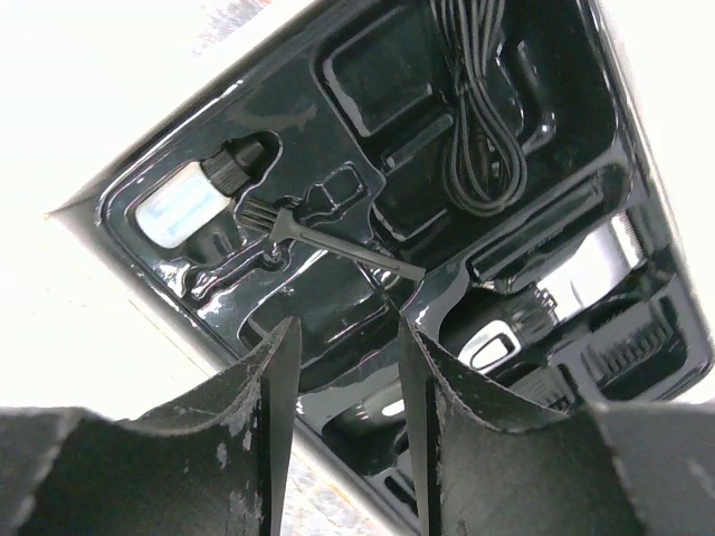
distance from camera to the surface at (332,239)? 6.9 inches.
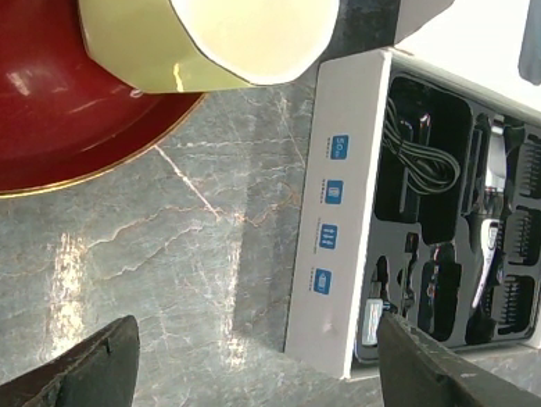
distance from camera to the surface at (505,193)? 18.3 inches.
